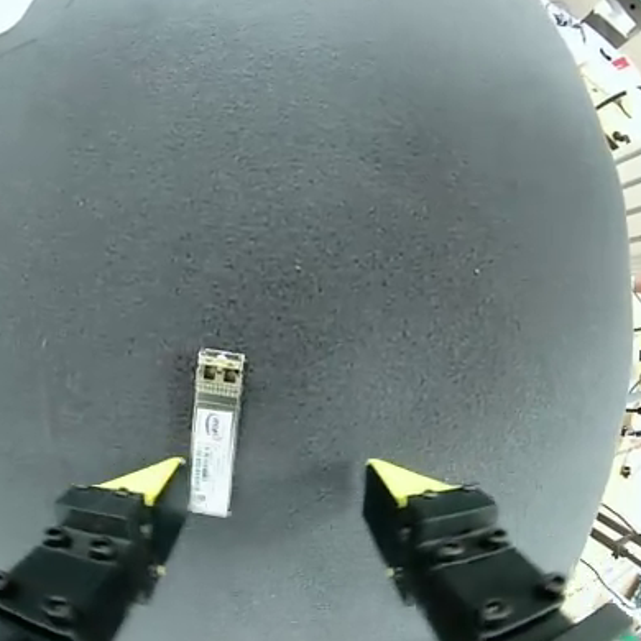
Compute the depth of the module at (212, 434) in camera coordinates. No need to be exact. around 10 centimetres
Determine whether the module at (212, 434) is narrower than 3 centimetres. yes
